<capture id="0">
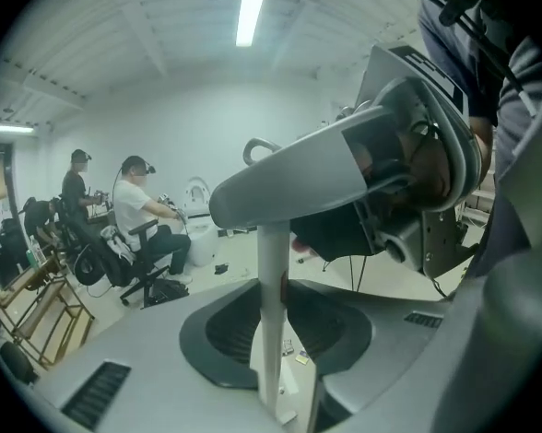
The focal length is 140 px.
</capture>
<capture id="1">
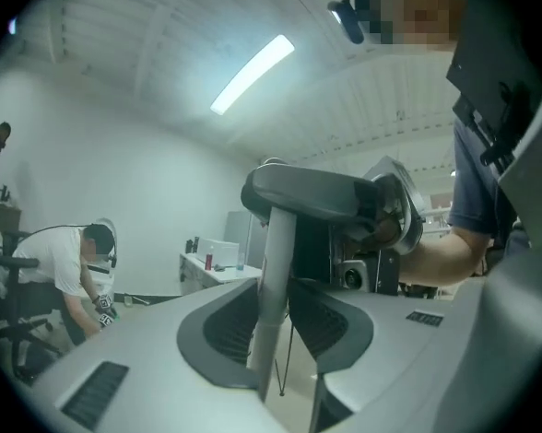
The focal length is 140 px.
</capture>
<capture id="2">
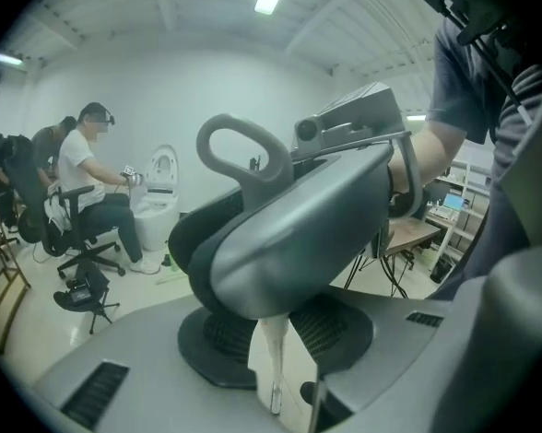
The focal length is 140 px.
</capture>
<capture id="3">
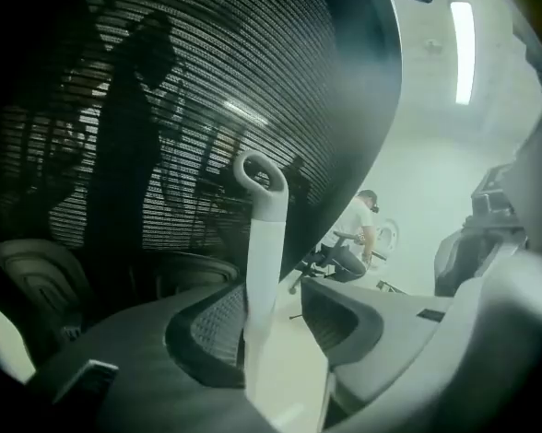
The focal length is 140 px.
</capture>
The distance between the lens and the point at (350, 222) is 1.19m.
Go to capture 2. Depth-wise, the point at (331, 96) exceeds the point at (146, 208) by 0.58m.
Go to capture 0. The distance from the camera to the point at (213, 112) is 1.65m.
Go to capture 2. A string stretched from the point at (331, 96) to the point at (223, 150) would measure 2.03m.
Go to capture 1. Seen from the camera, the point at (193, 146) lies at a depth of 1.89m.
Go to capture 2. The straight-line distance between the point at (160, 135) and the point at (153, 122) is 0.21m.
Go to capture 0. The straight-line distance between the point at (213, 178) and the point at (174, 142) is 0.81m.
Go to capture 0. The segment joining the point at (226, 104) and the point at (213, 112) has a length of 0.24m.
